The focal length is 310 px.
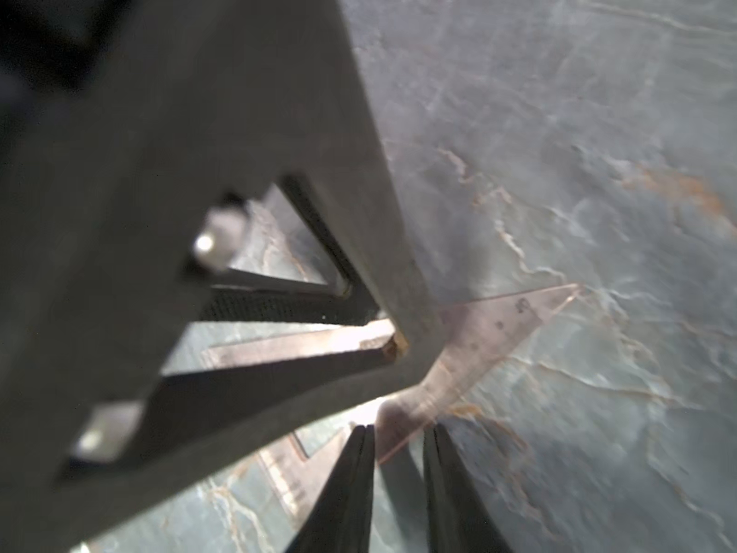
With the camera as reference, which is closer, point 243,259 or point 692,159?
point 692,159

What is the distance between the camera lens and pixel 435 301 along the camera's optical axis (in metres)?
0.10

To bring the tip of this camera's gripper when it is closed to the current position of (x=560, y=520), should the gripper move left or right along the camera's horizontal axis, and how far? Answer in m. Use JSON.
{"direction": "right", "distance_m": 0.045}

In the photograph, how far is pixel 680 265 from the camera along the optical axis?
0.256ft

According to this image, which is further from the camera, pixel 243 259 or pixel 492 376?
pixel 243 259

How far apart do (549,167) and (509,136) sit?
0.052 ft

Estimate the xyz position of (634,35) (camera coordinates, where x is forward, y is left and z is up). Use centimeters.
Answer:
(8.6, -8.2, 6.9)

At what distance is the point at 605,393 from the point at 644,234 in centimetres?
4.3

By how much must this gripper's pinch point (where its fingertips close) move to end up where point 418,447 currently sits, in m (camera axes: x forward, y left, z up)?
(0.002, -0.007, -0.002)

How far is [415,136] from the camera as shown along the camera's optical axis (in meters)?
0.11

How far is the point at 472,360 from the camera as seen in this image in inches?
3.72

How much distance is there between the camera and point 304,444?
4.37 inches

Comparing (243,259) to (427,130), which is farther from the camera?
(243,259)

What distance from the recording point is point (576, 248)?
8.7 cm

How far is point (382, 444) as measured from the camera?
10.2cm

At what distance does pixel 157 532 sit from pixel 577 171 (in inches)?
7.62

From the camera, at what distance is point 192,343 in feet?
0.43

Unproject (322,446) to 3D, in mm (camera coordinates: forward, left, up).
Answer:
(109, 15, -54)

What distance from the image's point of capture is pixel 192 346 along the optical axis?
0.13m

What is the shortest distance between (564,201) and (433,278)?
0.149ft

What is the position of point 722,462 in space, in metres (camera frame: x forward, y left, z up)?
(0.072, -0.090, -0.044)

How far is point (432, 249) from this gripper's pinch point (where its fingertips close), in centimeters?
5.9

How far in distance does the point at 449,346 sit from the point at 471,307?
0.045 ft

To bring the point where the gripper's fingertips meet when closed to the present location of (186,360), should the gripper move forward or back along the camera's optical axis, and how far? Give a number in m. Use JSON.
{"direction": "forward", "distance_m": 0.036}
